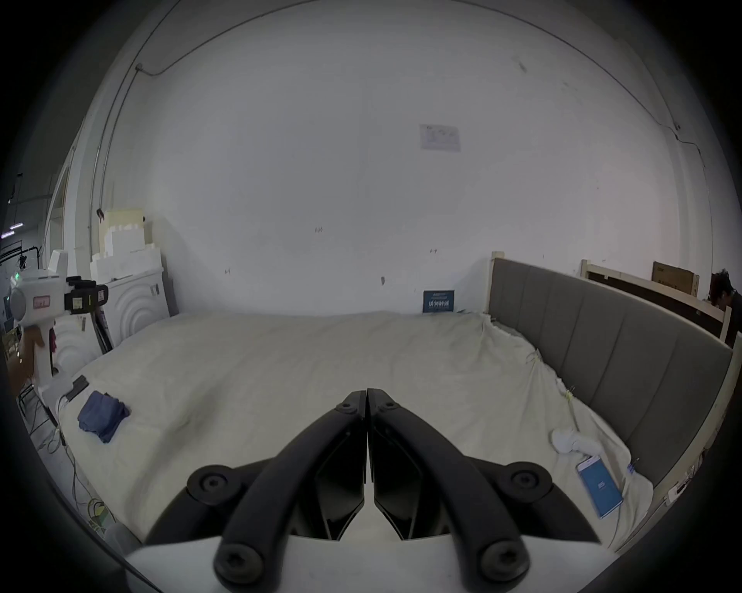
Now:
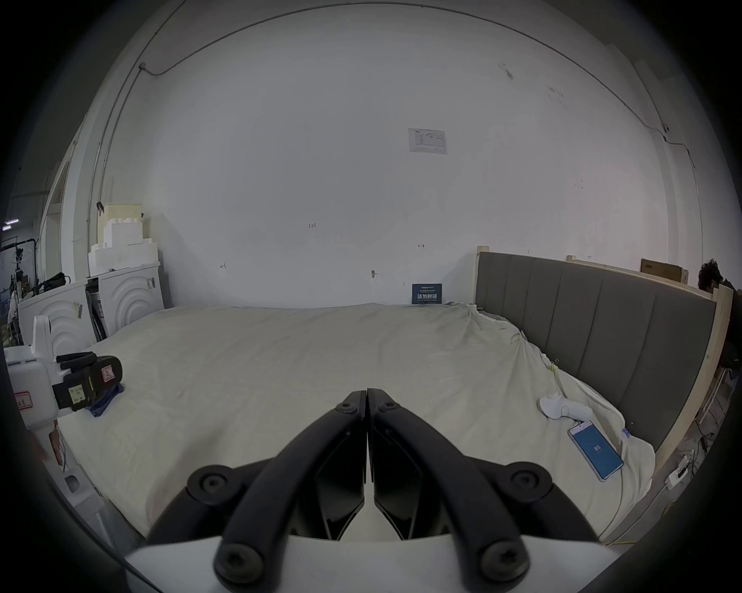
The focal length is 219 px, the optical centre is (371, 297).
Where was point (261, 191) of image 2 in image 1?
[264, 194]
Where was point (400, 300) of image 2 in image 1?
[411, 308]
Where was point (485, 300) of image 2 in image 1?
[499, 310]
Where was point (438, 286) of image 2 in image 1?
[451, 293]
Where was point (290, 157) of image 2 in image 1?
[293, 157]
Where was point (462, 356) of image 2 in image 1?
[477, 379]
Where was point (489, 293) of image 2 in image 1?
[504, 303]
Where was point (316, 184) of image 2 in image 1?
[322, 186]
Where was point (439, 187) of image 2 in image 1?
[453, 188]
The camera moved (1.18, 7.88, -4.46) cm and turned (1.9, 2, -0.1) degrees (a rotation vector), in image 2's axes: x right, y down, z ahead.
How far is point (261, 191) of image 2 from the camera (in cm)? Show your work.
Same point in image 1: (264, 194)
Lens distortion: too large to triangulate
Depth by eye: about 111.3 cm
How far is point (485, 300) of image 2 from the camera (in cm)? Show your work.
Same point in image 1: (499, 310)
Lens distortion: too large to triangulate
Depth by eye: about 99.1 cm
